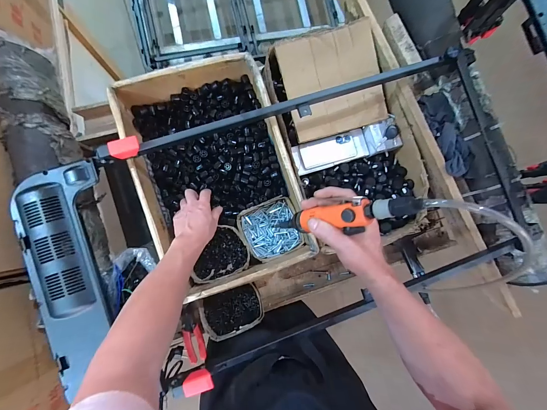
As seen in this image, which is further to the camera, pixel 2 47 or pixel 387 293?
pixel 2 47

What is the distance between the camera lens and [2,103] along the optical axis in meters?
0.531

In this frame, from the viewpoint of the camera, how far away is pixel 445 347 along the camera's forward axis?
1.157 ft

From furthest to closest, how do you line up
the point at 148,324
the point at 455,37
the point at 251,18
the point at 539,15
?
the point at 251,18
the point at 455,37
the point at 539,15
the point at 148,324

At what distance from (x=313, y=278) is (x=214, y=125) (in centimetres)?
54.5

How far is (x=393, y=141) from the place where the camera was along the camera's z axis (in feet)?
2.305

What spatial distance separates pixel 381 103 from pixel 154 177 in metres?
0.646

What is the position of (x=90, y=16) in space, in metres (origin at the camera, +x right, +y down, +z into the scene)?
(-0.985, -1.017, 1.341)

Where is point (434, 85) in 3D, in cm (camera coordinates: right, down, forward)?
(44.8, -33.4, 69.3)

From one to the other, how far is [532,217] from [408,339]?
581 millimetres

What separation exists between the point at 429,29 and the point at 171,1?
4.553 feet

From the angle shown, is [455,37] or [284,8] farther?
[284,8]

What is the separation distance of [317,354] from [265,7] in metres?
1.956

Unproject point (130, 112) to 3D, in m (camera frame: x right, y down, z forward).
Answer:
(-0.362, -0.233, 0.629)

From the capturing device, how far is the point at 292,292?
0.786 m

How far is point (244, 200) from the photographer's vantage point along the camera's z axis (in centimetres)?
71.6

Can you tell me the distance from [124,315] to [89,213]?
1.043 feet

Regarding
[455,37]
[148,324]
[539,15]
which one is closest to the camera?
[148,324]

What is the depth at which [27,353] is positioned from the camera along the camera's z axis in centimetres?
51.6

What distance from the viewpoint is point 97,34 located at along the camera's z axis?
138.0cm

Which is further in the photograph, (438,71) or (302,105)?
(438,71)

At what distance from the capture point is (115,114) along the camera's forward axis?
1.822ft

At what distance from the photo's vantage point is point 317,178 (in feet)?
2.325
